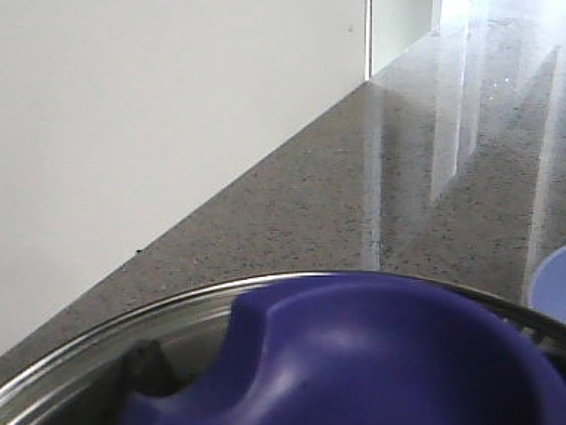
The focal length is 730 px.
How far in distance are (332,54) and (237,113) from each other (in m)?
0.15

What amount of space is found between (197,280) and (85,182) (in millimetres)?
91

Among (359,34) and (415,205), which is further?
(359,34)

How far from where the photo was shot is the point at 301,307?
0.10 m

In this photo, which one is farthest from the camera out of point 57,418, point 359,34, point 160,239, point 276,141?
point 359,34

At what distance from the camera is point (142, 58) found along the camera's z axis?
44.4 centimetres

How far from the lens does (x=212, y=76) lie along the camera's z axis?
0.51m

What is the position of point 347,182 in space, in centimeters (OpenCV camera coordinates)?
(5.0, -2.3, 56.6)

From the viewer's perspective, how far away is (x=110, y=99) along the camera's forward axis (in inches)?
16.95

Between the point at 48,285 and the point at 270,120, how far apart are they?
9.15 inches

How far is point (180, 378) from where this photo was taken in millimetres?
184

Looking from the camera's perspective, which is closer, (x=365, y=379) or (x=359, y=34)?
(x=365, y=379)

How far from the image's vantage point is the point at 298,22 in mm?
585

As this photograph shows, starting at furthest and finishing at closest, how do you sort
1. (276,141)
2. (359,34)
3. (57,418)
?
(359,34)
(276,141)
(57,418)

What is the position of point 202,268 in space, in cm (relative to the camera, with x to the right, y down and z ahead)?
(-5.1, 3.6, 47.4)

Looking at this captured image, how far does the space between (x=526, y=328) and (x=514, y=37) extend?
0.75 metres

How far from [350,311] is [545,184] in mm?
489

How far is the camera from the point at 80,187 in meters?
0.43

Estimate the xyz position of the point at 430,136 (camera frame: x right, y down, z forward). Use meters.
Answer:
(0.129, -0.066, 0.629)

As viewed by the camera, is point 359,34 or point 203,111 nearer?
point 203,111

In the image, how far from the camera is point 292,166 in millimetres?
588

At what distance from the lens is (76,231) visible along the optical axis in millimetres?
435

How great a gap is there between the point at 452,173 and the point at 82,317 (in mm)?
299
